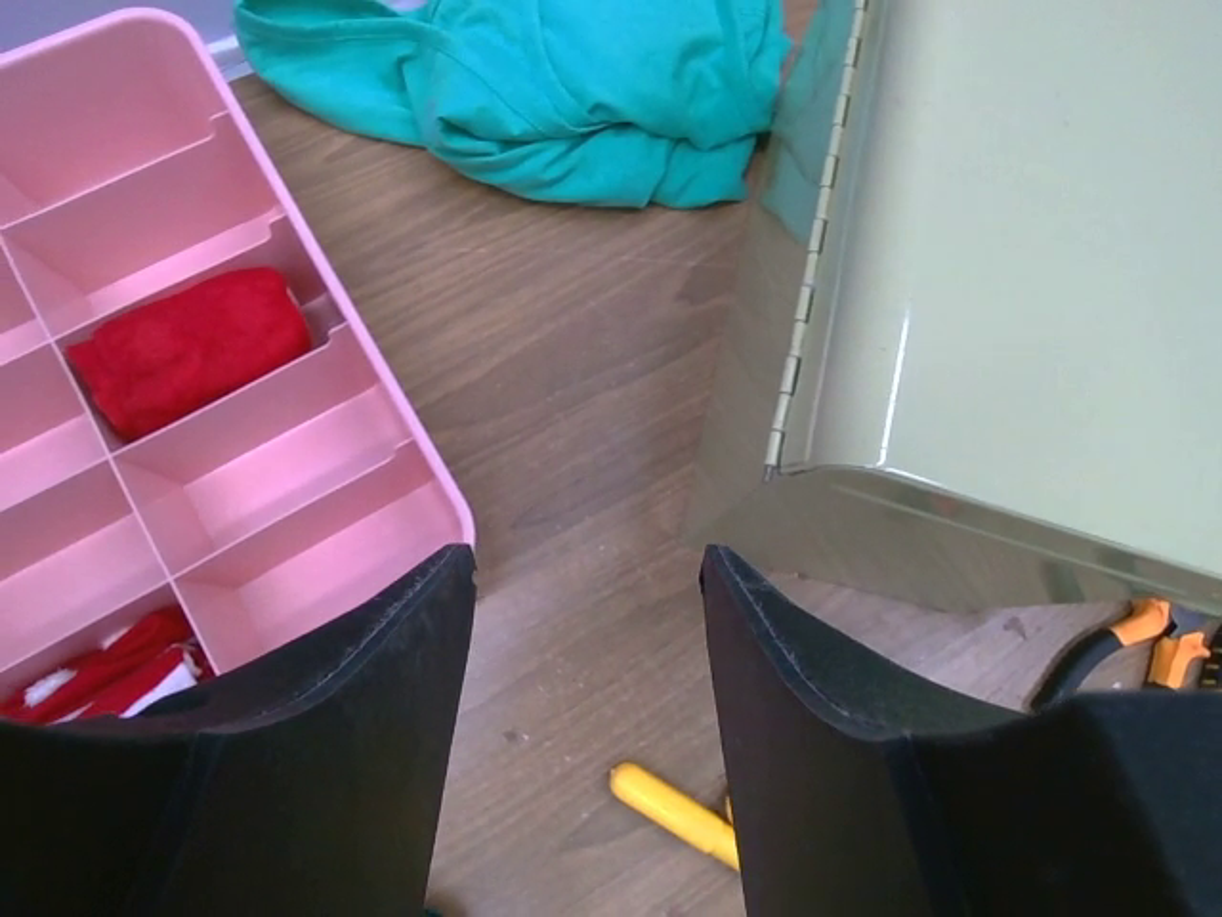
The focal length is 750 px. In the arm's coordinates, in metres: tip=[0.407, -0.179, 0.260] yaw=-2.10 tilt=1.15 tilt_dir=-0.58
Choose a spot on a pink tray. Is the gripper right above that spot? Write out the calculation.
Pink tray: at (264, 545)
Spot straight below the gripper: (560, 630)
Offset right in the image ~ -0.134 m
Offset up in the image ~ 0.034 m
Image right, in the arm's axes = (cos(yaw), sin(yaw)) = (cos(-2.10), sin(-2.10)) = (-0.505, -0.863)
Image up, in the arm's axes = (-sin(yaw), cos(yaw)) = (0.863, -0.505)
Move = offset right * image right + offset up * image up = -0.134 * (-0.505, -0.863) + 0.034 * (0.863, -0.505) = (0.097, 0.098) m
New position = tip + move = (0.407, -0.179) + (0.097, 0.098) = (0.504, -0.081) m
Length of the move = sqrt(0.097**2 + 0.098**2) = 0.138 m
Lined up (within 0.02 m)? 0.138 >= 0.02, so no
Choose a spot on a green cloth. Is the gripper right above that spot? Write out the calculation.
Green cloth: at (613, 104)
Spot straight below the gripper: (560, 630)
Offset right in the image ~ 0.023 m
Offset up in the image ~ 0.266 m
Image right, in the arm's axes = (cos(yaw), sin(yaw)) = (cos(-2.10), sin(-2.10)) = (-0.505, -0.863)
Image up, in the arm's axes = (-sin(yaw), cos(yaw)) = (0.863, -0.505)
Move = offset right * image right + offset up * image up = 0.023 * (-0.505, -0.863) + 0.266 * (0.863, -0.505) = (0.218, -0.154) m
New position = tip + move = (0.407, -0.179) + (0.218, -0.154) = (0.625, -0.333) m
Length of the move = sqrt(0.218**2 + (-0.154)**2) = 0.267 m
Lined up (within 0.02 m)? 0.267 >= 0.02, so no
